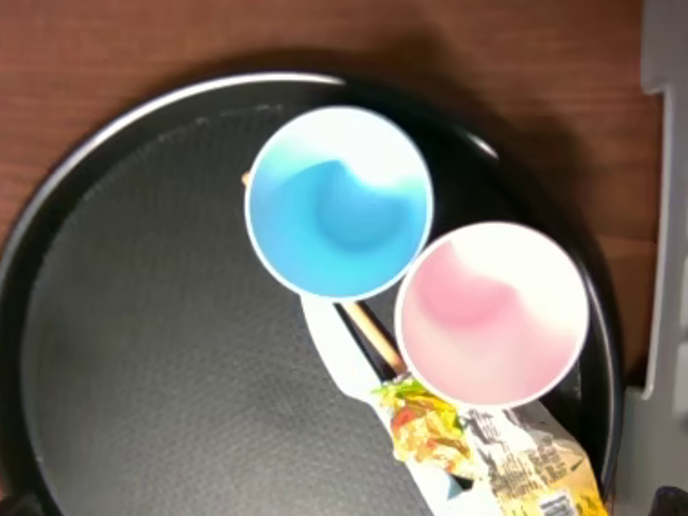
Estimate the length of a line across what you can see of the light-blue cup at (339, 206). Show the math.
Actual size ~ 7.6 cm
Opposite edges: (339, 108), (339, 300)
Size in pixels = 300 - 108 = 192 px
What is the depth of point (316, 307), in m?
0.32
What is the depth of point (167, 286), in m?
0.34
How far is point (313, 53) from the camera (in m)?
0.31
